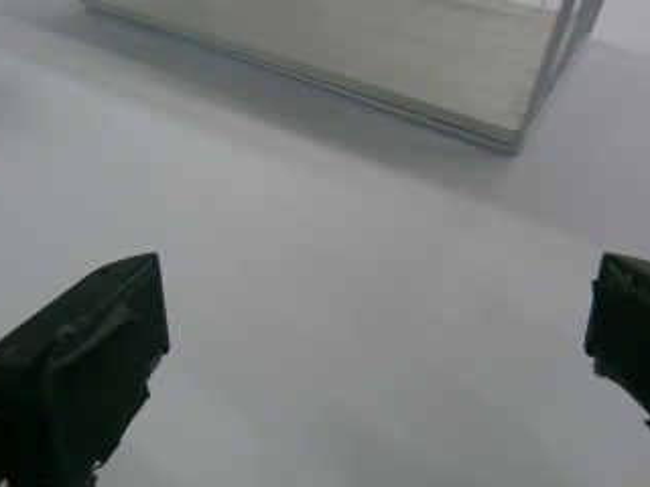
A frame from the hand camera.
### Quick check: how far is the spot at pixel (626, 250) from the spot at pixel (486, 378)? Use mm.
98

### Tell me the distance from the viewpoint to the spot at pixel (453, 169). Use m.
0.244

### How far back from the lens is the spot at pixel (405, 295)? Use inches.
7.8

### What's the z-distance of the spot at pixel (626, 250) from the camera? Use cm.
20.3

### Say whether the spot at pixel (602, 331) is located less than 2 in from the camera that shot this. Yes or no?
no

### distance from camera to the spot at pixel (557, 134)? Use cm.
25.5

